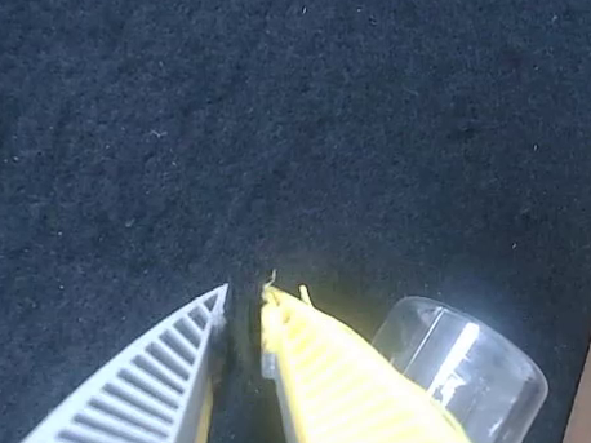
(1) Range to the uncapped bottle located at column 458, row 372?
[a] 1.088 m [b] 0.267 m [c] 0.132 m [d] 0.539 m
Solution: [c] 0.132 m
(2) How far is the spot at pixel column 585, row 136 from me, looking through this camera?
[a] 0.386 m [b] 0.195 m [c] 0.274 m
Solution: [b] 0.195 m
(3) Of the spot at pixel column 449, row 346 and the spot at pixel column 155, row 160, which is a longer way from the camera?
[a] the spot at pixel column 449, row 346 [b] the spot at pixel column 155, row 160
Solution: [b] the spot at pixel column 155, row 160
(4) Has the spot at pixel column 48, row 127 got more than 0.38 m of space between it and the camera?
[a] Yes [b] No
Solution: [b] No
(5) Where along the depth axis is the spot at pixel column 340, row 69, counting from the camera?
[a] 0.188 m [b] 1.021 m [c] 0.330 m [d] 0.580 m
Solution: [a] 0.188 m
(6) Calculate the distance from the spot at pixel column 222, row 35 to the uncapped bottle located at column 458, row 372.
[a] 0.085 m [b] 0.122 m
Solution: [b] 0.122 m
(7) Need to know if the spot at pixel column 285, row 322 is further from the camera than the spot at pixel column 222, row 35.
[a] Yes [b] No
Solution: [b] No
